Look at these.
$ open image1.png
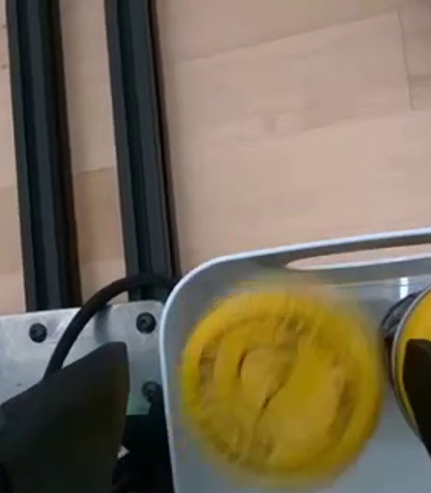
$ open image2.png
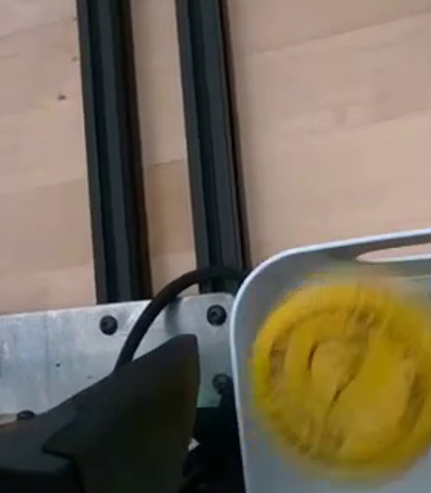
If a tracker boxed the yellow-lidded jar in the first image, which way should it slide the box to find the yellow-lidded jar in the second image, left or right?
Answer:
right
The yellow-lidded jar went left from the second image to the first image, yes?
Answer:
yes
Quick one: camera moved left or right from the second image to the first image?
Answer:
right
